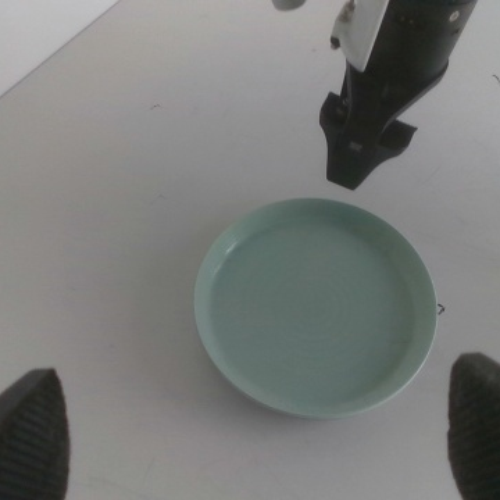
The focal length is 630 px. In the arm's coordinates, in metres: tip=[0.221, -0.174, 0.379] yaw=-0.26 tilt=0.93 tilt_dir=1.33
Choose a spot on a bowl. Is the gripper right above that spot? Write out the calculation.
Bowl: pixel (318, 306)
Where the gripper would land: below the picture
Error right in the picture ≈ 0.045 m
Error up in the picture ≈ 0.197 m
Picture right, in the arm's axes = (cos(yaw), sin(yaw)) = (cos(-0.26), sin(-0.26)) = (0.966, -0.257)
Picture up, in the arm's axes = (-sin(yaw), cos(yaw)) = (0.257, 0.966)
Move = error right × picture right + error up × picture up = 0.045 × (0.966, -0.257) + 0.197 × (0.257, 0.966) = (0.094, 0.179) m
New position = tip + move = (0.221, -0.174) + (0.094, 0.179) = (0.315, 0.005) m
Distance to move = √(0.094² + 0.179²) = 0.202 m
Lined up (within 0.02 m)? 0.202 ≥ 0.02, so no
